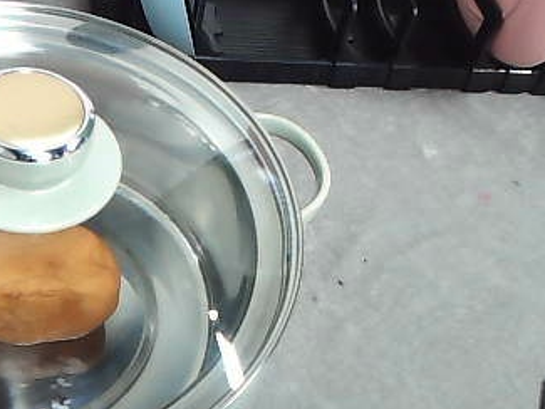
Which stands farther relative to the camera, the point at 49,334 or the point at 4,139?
the point at 49,334

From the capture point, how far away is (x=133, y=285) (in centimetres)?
43.7

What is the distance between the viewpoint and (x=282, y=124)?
41.4cm

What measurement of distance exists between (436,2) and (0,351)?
507 mm

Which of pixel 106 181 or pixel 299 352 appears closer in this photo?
pixel 106 181

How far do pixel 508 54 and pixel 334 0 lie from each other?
152 mm

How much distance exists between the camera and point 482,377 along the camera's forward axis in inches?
19.46

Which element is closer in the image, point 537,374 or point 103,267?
point 103,267

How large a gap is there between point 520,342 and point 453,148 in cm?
17.6

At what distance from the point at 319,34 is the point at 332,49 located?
35mm

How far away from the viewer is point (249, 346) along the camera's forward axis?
32.1cm

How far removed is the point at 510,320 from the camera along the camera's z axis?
529 mm

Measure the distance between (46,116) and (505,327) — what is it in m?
0.363

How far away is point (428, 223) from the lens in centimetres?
56.7

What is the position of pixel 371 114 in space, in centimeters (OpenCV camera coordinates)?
(8.1, -7.3, 62.4)

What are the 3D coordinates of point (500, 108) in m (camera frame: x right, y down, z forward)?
(0.200, -0.085, 0.671)

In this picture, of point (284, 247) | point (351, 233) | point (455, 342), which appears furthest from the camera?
point (351, 233)

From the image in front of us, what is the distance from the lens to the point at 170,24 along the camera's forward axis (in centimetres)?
50.8

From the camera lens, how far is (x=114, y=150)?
311 mm

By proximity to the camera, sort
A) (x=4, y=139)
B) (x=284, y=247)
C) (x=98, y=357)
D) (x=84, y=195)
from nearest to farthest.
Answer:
(x=4, y=139)
(x=84, y=195)
(x=284, y=247)
(x=98, y=357)

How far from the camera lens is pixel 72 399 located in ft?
1.263

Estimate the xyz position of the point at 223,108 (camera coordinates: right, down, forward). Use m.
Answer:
(-0.025, -0.050, 0.392)

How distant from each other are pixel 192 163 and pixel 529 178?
1.082 ft
